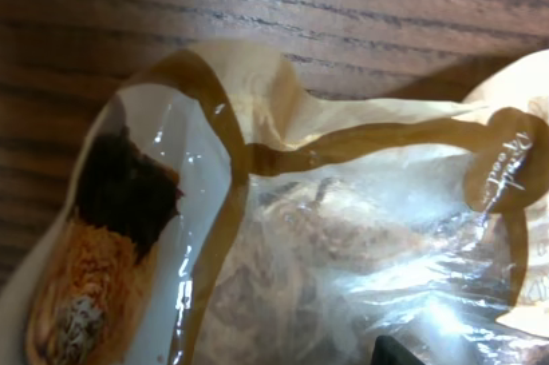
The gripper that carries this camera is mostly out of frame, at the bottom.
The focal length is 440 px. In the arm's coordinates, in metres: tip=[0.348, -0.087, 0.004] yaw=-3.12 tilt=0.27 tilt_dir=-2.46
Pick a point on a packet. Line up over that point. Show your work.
Packet: at (288, 225)
Where the gripper would land: (231, 351)
Error right in the picture ~ 0.014 m
Error up in the picture ~ 0.029 m
Picture right, in the arm's axes = (cos(yaw), sin(yaw)) = (cos(-3.12), sin(-3.12)) = (-1.000, -0.022)
Picture up, in the arm's axes = (-sin(yaw), cos(yaw)) = (0.022, -1.000)
Move = error right * picture right + error up * picture up = 0.014 * (-1.000, -0.022) + 0.029 * (0.022, -1.000) = (-0.013, -0.029) m
Goal = tip + move = (0.348, -0.087) + (-0.013, -0.029) = (0.335, -0.116) m
Length of the move = sqrt((-0.013)**2 + (-0.029)**2) = 0.032 m
Lined up before the move (within 0.02 m)? 0.032 >= 0.02, so no
